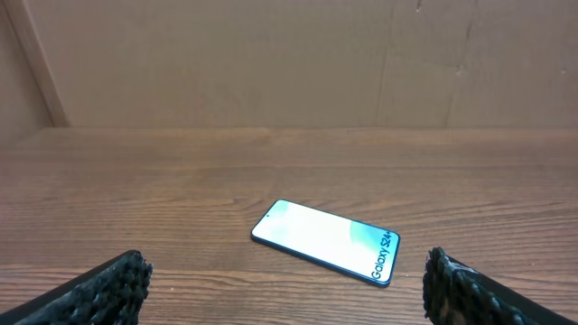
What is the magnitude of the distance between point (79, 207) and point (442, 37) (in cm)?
65.3

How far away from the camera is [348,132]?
1.961 ft

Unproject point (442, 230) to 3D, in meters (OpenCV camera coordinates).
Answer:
(0.181, 0.081, 0.348)

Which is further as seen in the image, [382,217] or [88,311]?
[382,217]

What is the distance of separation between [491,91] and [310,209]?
1.558 ft

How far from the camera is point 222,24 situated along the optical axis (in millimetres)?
538

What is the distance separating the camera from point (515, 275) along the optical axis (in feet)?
0.953

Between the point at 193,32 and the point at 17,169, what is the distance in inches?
15.11

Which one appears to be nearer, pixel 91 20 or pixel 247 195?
pixel 247 195

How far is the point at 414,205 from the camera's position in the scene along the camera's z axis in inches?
15.34

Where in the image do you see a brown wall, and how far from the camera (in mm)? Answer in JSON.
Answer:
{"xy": [289, 62], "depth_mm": 565}

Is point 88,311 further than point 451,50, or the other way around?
point 451,50

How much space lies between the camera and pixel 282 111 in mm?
611

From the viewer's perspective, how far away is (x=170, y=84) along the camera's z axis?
1.945ft

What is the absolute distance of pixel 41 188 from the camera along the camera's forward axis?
441 mm

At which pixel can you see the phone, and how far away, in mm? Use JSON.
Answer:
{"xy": [326, 239], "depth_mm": 323}

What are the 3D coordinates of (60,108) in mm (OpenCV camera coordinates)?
(-496, -117, 627)

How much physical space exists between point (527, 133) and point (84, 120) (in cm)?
92.8

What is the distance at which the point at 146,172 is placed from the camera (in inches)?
18.62
